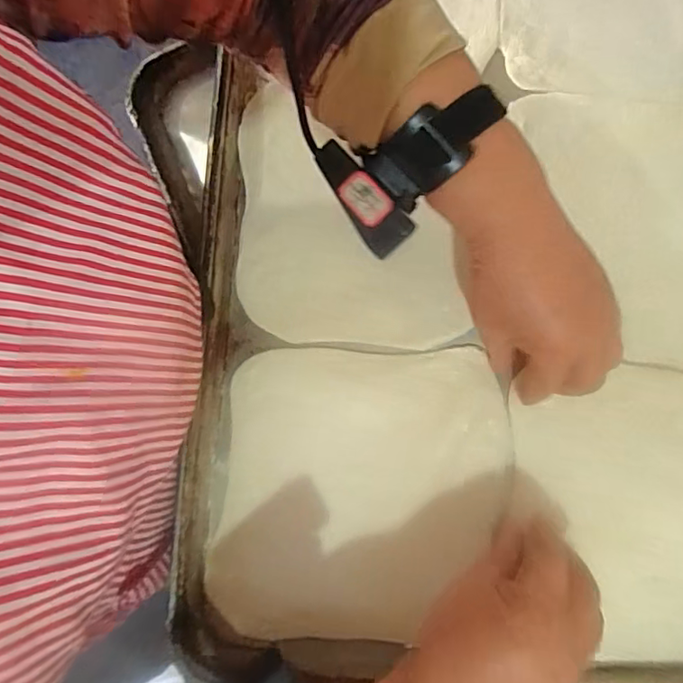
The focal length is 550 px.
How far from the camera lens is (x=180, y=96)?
0.432 m

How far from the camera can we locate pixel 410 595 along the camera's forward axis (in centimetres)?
36.2

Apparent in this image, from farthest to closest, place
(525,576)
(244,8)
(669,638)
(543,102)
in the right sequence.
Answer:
1. (543,102)
2. (669,638)
3. (525,576)
4. (244,8)

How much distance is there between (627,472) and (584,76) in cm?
28.6

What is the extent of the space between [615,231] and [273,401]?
272mm

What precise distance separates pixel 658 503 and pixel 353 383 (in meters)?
0.217

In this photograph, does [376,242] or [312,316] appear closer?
[376,242]

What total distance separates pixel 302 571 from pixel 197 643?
7.5cm

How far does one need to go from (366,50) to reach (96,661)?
1350 mm

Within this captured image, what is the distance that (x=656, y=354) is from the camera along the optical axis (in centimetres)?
36.0

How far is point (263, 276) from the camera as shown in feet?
1.295

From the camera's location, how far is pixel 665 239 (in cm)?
36.7

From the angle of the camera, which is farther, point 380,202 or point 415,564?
point 415,564

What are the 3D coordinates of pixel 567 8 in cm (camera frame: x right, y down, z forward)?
(17.5, -25.7, 37.8)

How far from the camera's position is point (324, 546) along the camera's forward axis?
37.8 cm

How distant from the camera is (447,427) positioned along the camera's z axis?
37.3 cm

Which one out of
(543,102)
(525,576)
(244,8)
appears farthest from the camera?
(543,102)

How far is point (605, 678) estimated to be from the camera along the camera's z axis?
0.344m

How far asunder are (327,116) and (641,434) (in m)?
0.287

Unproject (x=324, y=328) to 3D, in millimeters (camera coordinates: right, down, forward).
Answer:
(-9, -11, 389)

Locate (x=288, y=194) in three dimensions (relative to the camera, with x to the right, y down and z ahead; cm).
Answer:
(-3.6, -10.9, 39.7)

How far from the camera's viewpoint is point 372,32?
0.246 meters
